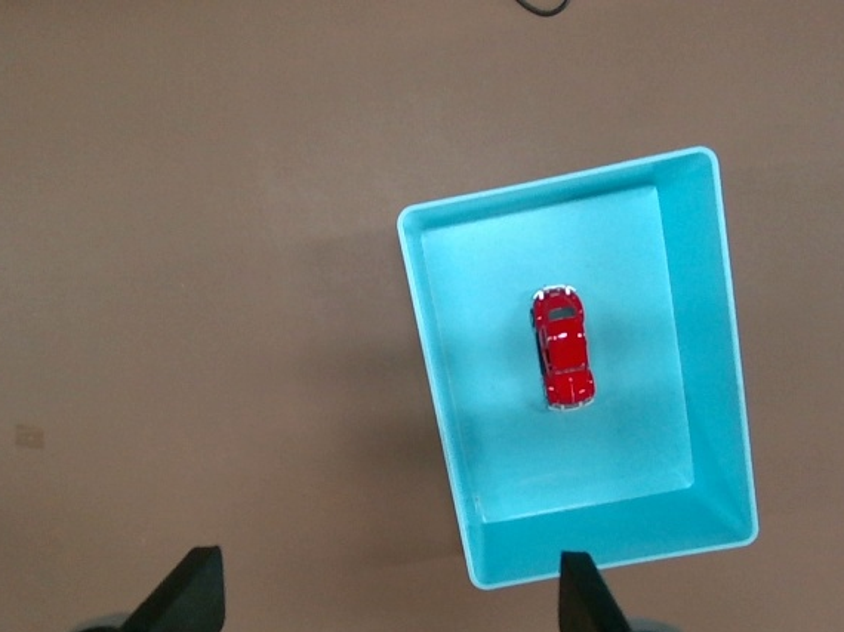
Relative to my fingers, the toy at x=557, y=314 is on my right.
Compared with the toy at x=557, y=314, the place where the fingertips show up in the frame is lower.
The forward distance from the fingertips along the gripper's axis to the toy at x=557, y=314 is 35.1 centimetres.
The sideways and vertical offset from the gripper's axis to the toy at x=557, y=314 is 12.3 centimetres right and 5.7 centimetres up.
